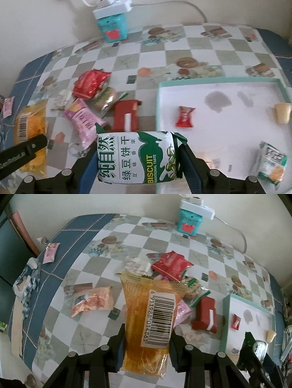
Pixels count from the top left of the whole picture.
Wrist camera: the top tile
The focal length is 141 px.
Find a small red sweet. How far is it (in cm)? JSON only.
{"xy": [185, 116], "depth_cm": 21.8}
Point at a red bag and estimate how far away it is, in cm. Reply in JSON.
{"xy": [91, 84], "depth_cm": 28.5}
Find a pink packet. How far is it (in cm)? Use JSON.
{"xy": [83, 121], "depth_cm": 23.9}
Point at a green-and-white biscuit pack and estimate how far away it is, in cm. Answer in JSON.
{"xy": [136, 157], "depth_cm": 9.5}
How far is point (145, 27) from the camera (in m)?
0.413
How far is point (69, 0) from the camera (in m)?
0.326
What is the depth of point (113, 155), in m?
0.097
